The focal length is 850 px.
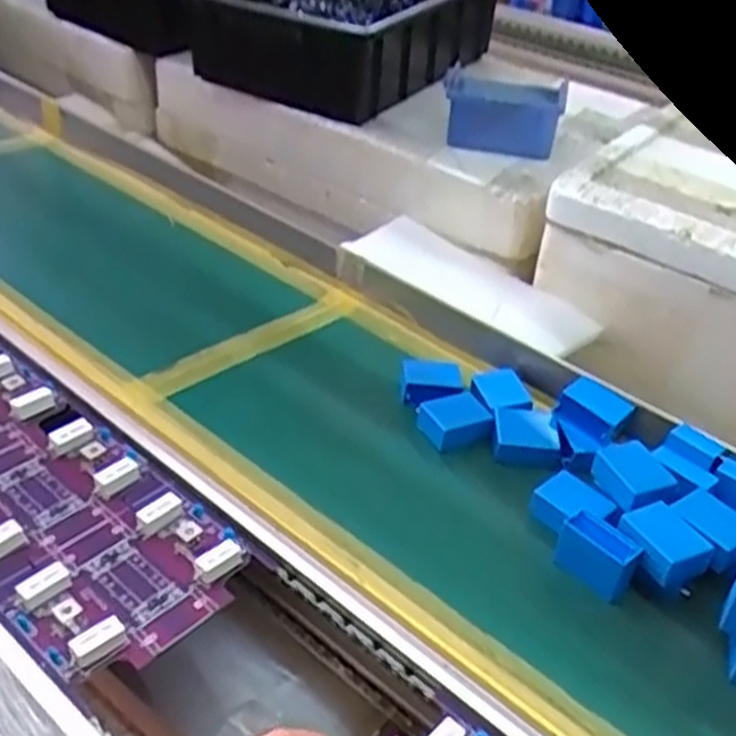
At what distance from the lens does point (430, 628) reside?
0.389m

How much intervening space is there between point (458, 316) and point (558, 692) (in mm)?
279

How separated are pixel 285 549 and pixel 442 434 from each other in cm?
11.0

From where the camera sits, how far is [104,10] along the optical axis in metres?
0.786

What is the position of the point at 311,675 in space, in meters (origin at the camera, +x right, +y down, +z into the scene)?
(-0.031, 0.167, 0.465)

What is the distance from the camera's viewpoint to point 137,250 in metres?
1.085

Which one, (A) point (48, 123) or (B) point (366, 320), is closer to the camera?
(B) point (366, 320)

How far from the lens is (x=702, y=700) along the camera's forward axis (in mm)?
397

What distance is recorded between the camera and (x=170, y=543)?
0.433 meters

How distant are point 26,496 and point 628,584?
313 millimetres

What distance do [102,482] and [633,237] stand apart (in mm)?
380

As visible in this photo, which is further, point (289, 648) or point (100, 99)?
point (100, 99)

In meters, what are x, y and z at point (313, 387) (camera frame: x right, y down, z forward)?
(-0.035, 0.012, 0.547)

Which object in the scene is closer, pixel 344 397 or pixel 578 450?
pixel 578 450

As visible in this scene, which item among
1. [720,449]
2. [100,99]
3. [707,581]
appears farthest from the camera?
[100,99]

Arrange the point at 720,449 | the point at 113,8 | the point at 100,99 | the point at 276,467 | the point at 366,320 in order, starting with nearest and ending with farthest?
the point at 720,449
the point at 276,467
the point at 366,320
the point at 113,8
the point at 100,99

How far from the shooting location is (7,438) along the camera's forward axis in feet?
1.615

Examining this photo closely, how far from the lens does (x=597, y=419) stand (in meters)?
0.478

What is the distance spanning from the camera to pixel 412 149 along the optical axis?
0.702 meters

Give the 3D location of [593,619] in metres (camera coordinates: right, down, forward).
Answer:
(0.108, 0.121, 0.408)

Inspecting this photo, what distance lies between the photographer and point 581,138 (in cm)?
73.8

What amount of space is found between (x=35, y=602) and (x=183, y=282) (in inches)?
31.72

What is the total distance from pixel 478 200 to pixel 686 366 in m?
0.203
